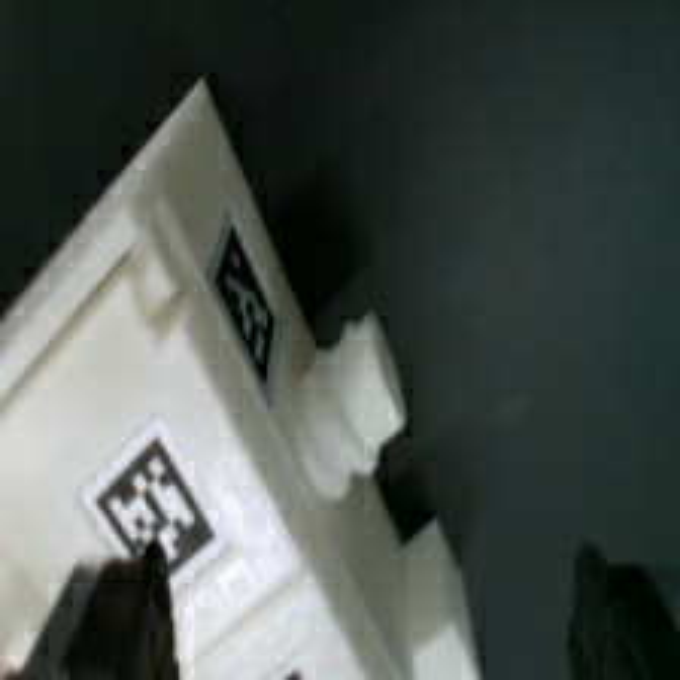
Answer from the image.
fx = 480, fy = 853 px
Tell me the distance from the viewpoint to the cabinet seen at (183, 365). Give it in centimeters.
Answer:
Around 10.1 centimeters.
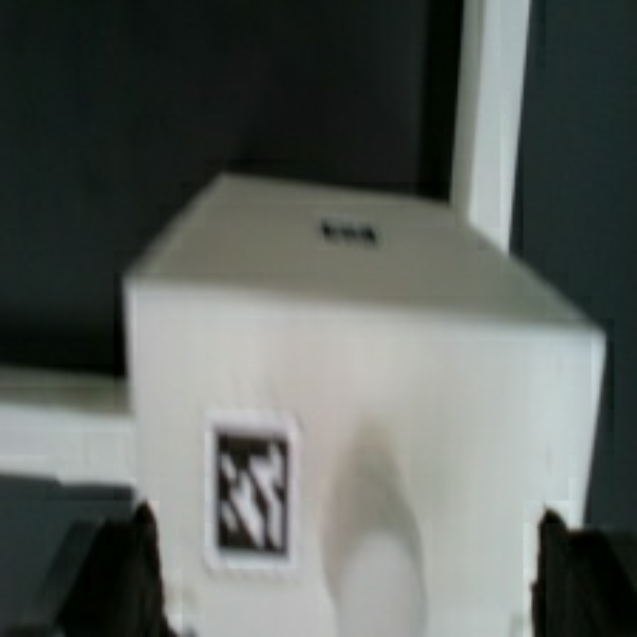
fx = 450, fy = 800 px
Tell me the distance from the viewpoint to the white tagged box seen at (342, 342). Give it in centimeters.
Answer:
Around 11.1 centimeters.
